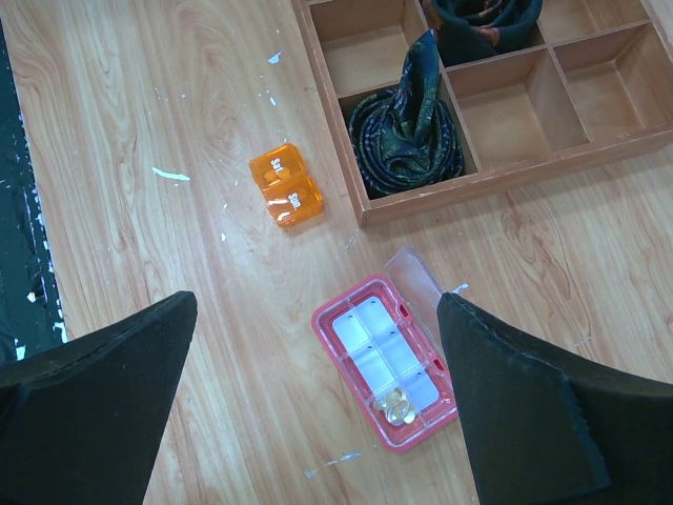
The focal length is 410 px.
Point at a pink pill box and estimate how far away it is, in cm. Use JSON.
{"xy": [376, 330], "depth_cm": 30.6}
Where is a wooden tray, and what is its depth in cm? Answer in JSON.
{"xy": [564, 116], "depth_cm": 30.8}
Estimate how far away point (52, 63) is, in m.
0.362
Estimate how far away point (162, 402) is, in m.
0.123
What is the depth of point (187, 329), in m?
0.144
